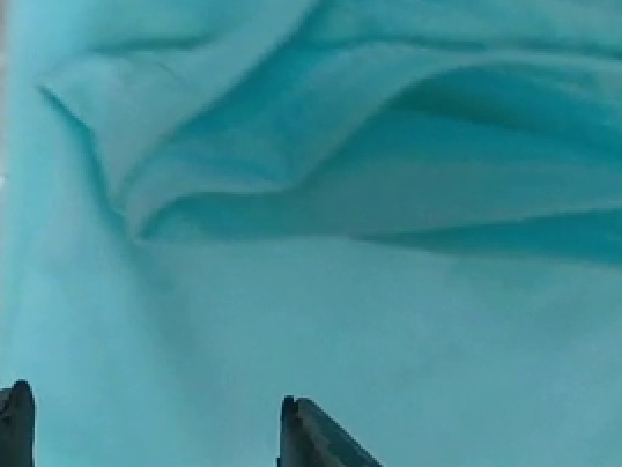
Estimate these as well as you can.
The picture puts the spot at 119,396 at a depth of 21.7cm.
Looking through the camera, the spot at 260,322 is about 21.5cm away.
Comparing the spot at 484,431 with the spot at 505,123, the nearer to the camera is the spot at 505,123.
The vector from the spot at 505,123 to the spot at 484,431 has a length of 8.4cm.
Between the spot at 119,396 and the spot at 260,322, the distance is 4.0cm.
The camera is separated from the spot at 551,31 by 19.7cm.
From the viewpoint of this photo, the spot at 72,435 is 22.0cm away.
